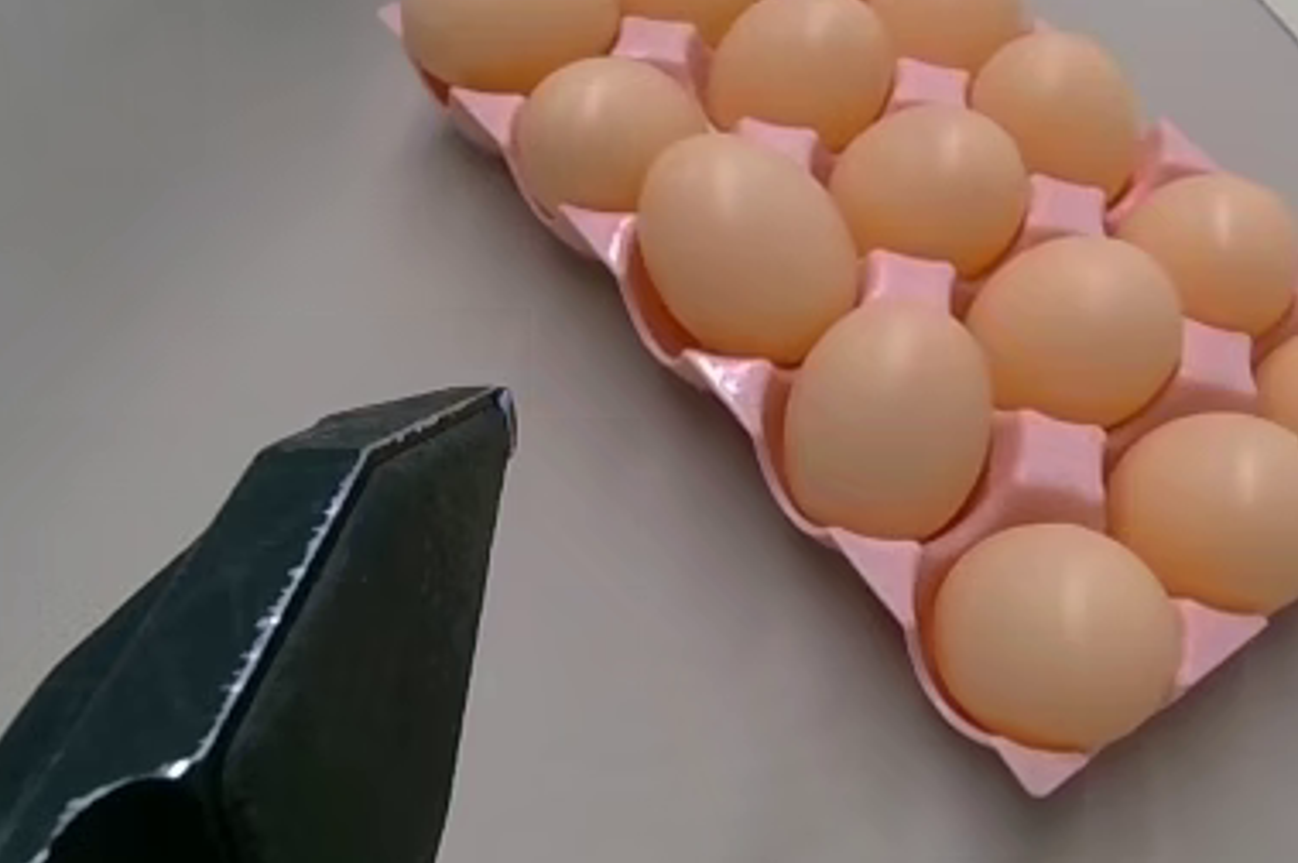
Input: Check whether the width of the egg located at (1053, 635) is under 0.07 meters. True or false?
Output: true
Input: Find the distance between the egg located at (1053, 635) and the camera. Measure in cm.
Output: 22.4
